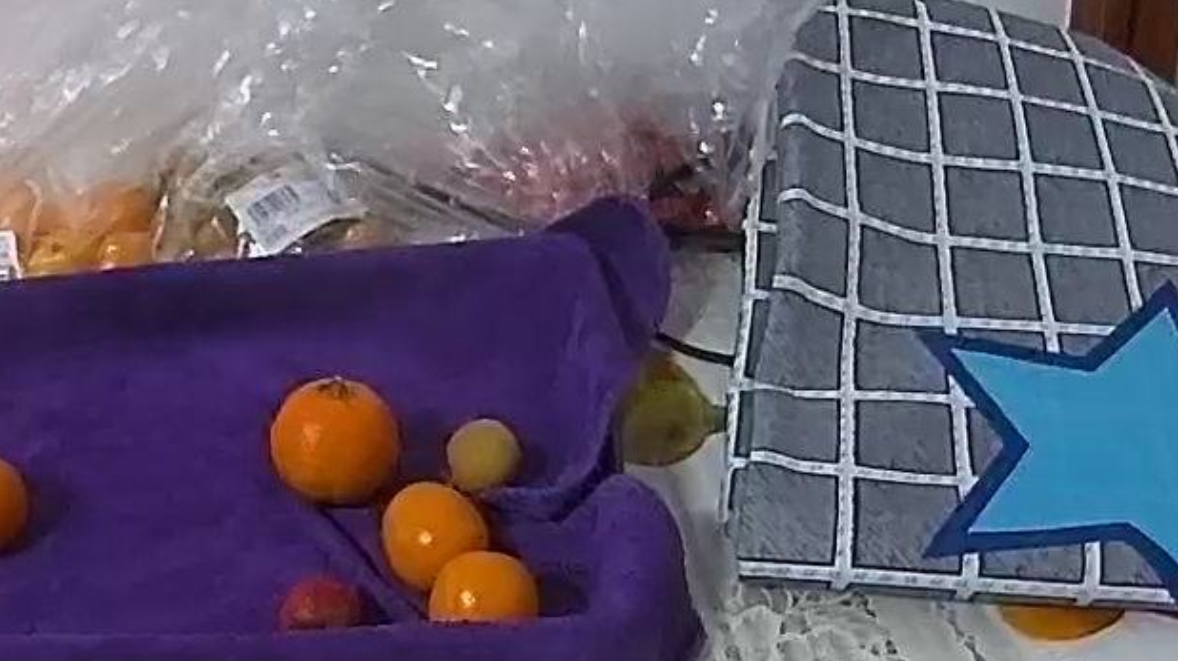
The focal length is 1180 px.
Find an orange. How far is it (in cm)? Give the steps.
Location: (338, 431)
Endpoints: (269, 440), (399, 440)
Apparent size = 399 − 269 = 130 px
Physical size ≈ 4.4 cm
Depth = focal length × physical size ÷ apparent size = 1180 × 4.4 ÷ 130 = 39.9 cm
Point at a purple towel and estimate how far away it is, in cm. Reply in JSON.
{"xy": [136, 543], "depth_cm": 39.1}
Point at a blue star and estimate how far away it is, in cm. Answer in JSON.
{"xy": [1121, 439], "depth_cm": 35.5}
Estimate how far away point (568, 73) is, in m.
0.48
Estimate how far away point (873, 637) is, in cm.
33.2
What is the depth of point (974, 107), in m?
0.47
